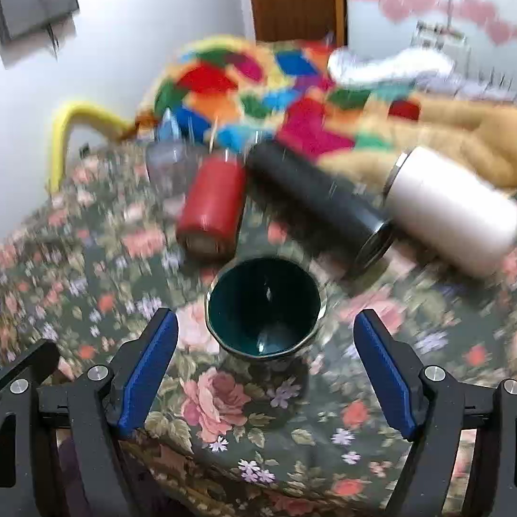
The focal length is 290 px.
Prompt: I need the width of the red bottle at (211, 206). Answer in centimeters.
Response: 6.0 centimeters

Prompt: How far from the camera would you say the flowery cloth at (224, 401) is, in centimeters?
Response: 21.4 centimeters

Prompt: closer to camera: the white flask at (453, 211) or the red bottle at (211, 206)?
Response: the white flask

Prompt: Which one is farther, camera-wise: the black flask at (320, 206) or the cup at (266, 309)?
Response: the black flask

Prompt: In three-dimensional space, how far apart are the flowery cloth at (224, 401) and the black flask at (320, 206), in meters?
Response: 0.190 meters

